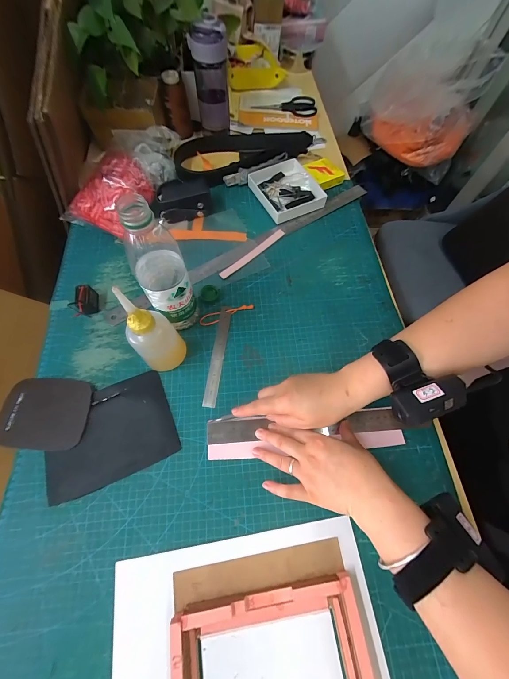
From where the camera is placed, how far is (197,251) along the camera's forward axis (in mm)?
522

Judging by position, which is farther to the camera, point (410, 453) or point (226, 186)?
point (226, 186)

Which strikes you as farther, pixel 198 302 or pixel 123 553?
pixel 198 302

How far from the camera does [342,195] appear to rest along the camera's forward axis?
0.586 metres

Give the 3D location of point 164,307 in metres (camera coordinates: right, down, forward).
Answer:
(-0.124, -0.044, 0.371)

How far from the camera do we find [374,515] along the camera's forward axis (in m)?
0.260

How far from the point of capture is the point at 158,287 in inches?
15.67

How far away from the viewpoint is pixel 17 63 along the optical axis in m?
0.477

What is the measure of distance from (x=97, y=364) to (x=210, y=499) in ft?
0.875

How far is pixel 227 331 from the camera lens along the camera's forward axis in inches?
17.60

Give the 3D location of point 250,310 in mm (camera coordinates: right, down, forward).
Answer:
(-7, -51, 466)

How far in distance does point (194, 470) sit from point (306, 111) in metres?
0.873

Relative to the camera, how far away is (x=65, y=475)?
1.181 feet

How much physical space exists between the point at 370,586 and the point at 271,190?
0.684 m

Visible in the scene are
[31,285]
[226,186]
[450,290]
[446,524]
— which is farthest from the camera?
[450,290]

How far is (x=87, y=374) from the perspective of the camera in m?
0.418

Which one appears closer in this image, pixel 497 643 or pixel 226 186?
pixel 497 643

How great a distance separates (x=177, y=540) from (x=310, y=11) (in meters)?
1.339

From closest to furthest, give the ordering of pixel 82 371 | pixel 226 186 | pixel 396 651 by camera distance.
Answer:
1. pixel 396 651
2. pixel 82 371
3. pixel 226 186

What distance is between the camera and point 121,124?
59.6 centimetres

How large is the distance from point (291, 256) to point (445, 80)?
4.028ft

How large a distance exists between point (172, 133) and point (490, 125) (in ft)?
4.352

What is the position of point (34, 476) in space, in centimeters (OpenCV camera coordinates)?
(-29.3, 18.3, 35.8)
